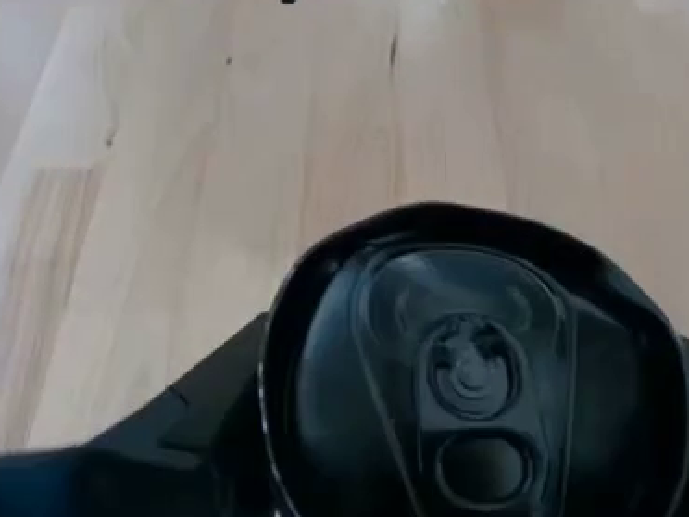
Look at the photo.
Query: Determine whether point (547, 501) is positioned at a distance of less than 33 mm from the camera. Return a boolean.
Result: False
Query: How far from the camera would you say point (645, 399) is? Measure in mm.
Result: Around 76 mm.
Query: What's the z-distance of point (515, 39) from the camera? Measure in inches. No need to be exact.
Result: Maybe 13 in.
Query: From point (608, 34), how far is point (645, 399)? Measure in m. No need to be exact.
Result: About 0.31 m.
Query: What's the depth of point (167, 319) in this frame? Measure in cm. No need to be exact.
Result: About 25 cm from the camera.
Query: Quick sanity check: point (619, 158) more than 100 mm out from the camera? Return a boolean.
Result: True
